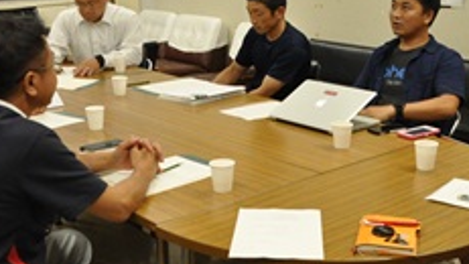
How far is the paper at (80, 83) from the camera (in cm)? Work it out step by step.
Edge pixels: (57, 75), (97, 83)
True size ≈ 21.1 cm
Apparent size = √((97 - 57)² + (83 - 75)²) = 41 px
Focal length ≈ 680 px
Depth = focal length · true size / apparent size = 680 · 21.1 / 41 = 350.0 cm
